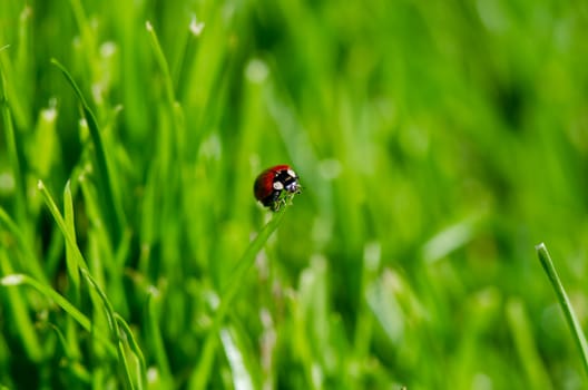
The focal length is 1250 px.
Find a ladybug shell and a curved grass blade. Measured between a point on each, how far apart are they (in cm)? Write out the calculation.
Ladybug shell: pixel (275, 184), depth ≈ 16.8 cm
Curved grass blade: pixel (100, 163), depth ≈ 16.2 cm
Difference in the image plane ≈ 2.3 cm
Depth difference = 16.8 - 16.2 = 0.6 cm
Distance = sqrt(difference in the image plane^2 + depth difference^2) = sqrt(2.3^2 + 0.6^2) = 2.4 cm
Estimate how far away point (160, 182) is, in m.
0.175
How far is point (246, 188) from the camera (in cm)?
19.0
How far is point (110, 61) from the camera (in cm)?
18.4
